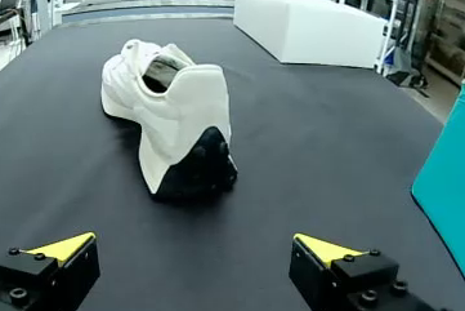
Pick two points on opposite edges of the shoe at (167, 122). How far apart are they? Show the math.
Actual size ≈ 15.3 cm
Opposite edges: (159, 45), (176, 199)
Apparent size = √((176 - 159)² + (199 - 45)²) = 155 px
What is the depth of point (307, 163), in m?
0.300
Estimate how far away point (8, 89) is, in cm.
44.4
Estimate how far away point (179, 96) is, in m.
0.207
